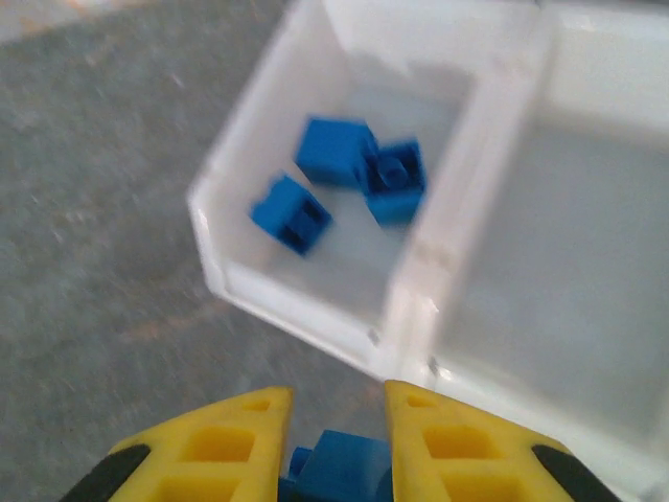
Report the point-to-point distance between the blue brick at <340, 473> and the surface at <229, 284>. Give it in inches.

6.2

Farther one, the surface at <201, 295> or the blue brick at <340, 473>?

surface at <201, 295>

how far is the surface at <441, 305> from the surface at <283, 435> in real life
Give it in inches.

4.0

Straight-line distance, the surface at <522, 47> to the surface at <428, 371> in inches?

5.7

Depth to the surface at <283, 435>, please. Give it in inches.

2.7

